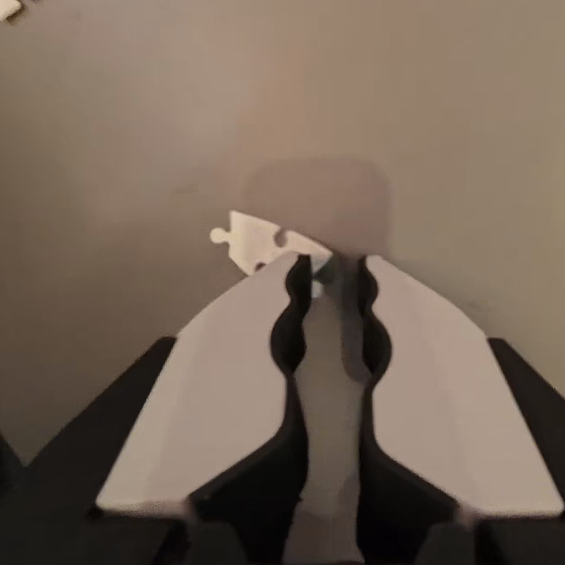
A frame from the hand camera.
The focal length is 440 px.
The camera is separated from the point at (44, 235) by 20 cm.
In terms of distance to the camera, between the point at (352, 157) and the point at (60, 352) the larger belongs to the point at (60, 352).
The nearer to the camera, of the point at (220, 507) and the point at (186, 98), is the point at (220, 507).
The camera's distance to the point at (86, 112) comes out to 18 cm.
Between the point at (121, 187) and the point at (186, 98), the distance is 4 cm.
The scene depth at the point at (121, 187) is 18 cm.
